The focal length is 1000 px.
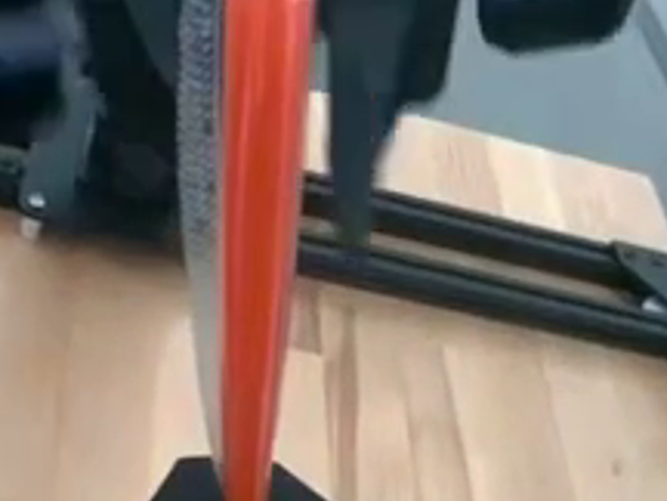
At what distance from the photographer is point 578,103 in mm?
2058

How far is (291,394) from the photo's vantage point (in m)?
0.49

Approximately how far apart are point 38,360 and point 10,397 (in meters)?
0.03

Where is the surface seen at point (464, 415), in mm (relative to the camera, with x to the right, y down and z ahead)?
(64, 85, 527)

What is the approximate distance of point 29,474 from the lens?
0.41m

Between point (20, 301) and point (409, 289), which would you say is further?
point (409, 289)

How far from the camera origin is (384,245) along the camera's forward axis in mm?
576

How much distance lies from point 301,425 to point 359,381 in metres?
0.05

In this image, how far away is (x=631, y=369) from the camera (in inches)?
23.57

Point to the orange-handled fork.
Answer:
(248, 106)

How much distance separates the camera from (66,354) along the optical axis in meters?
0.45

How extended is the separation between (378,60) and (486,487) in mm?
332

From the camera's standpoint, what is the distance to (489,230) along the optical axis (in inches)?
23.68

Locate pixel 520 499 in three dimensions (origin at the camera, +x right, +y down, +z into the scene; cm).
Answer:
(8.8, 12.2, 50.6)

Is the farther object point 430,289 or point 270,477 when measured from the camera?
point 430,289

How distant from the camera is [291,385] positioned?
1.624ft

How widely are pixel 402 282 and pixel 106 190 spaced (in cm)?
17.0
